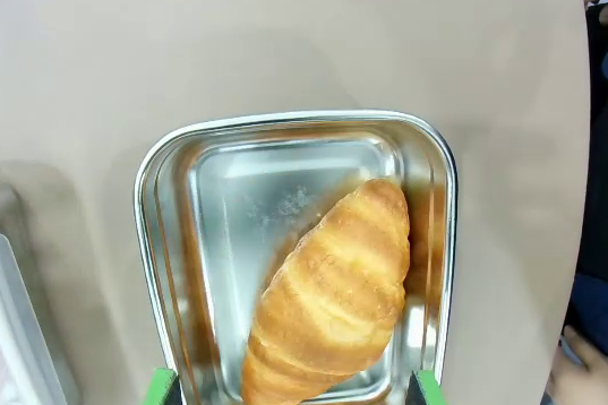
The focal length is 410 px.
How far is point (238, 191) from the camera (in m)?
0.20
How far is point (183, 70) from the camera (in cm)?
18.3
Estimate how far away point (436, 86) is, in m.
0.19
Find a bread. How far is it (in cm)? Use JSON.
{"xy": [327, 296], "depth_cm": 18.0}
